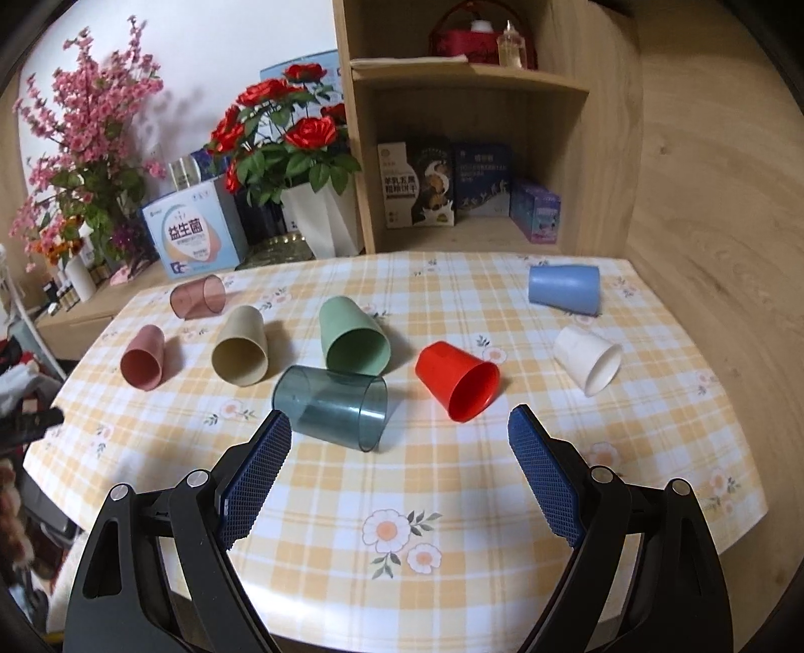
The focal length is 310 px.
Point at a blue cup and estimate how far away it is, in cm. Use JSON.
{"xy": [566, 289], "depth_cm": 38.3}
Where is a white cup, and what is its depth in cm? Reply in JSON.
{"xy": [588, 359], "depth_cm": 27.2}
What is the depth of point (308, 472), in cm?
26.1
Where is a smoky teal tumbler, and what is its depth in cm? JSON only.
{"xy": [332, 402], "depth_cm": 24.8}
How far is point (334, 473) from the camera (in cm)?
26.0
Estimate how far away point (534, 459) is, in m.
0.09
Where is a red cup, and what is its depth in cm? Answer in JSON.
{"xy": [458, 379], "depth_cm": 26.0}
